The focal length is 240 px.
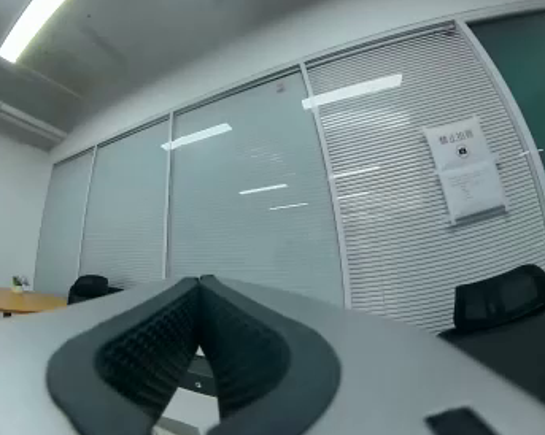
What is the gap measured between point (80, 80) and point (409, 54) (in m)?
3.926

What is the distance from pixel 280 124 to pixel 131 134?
1480 millimetres

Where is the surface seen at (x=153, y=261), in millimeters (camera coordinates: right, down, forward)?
(-827, 346, 1602)

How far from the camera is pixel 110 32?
71.60 inches

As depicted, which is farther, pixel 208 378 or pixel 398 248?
pixel 398 248

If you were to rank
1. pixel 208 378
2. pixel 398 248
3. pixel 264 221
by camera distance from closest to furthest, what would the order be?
pixel 208 378 < pixel 398 248 < pixel 264 221

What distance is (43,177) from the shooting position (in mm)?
2347

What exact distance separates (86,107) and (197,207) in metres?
2.548

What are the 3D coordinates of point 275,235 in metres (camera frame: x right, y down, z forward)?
(0.018, 0.101, 1.383)

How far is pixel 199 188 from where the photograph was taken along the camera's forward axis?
1575 millimetres

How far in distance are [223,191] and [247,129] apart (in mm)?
448

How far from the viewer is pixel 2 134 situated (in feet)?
5.717

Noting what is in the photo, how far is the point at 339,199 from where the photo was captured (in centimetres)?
130.8

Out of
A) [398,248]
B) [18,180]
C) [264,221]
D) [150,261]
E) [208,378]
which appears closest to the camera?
[208,378]

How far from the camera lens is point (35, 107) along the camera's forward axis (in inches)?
85.15

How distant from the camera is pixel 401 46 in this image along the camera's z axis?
1282 mm

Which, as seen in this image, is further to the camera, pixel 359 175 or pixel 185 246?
pixel 185 246

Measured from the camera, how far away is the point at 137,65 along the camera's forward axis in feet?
6.904

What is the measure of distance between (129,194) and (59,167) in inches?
69.29

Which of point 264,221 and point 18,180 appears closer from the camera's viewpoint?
point 264,221

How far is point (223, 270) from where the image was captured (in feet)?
4.731

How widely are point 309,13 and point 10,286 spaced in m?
4.322

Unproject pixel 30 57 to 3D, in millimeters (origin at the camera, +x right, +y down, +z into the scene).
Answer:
(-3194, -2076, 1679)
